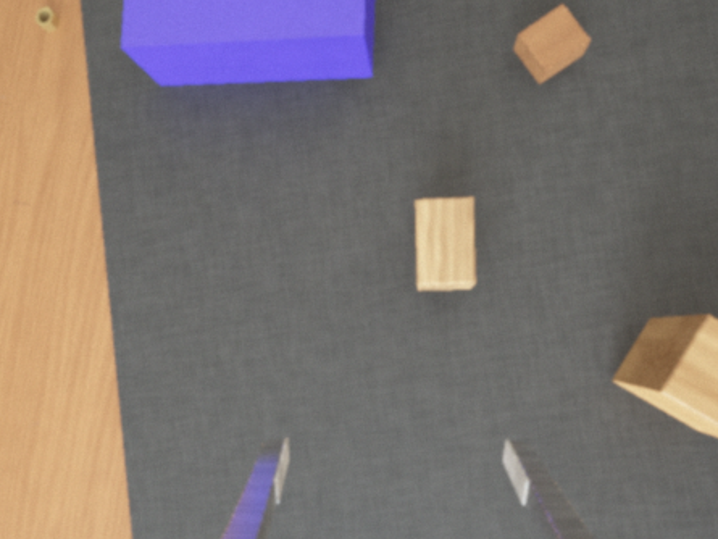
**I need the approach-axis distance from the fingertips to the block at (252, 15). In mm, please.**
Around 124 mm

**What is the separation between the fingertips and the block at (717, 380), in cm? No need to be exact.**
Around 12 cm

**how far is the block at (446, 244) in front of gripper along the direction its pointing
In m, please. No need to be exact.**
Around 0.08 m

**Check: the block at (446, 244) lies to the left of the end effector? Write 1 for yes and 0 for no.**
0

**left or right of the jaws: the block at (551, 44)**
Right

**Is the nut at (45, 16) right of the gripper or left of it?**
Left

